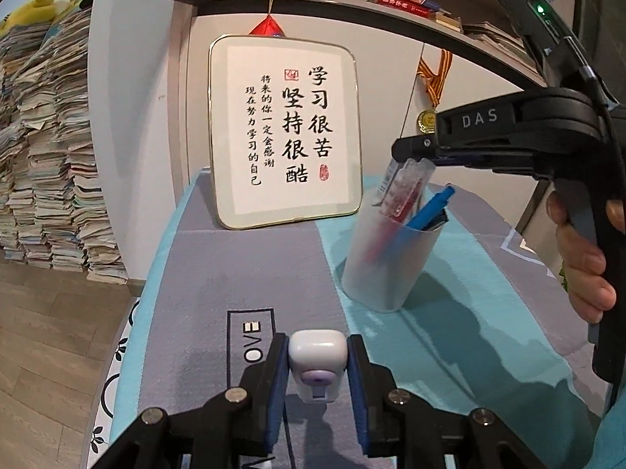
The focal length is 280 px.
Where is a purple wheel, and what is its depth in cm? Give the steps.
Location: (317, 377)
Opposite edges: (300, 378), (334, 378)
Apparent span = 334 − 300 = 34 px
Real span ≈ 1.4 cm
Depth = focal length × real span ÷ apparent span = 280 × 1.4 ÷ 34 = 11.5 cm
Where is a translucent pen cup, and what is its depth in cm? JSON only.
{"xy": [386, 261], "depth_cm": 21.5}
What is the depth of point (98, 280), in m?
0.820
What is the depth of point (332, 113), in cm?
31.2
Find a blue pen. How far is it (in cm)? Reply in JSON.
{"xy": [430, 211], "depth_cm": 17.1}
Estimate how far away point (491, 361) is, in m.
0.223
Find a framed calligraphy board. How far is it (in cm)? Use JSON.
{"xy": [286, 129], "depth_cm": 29.4}
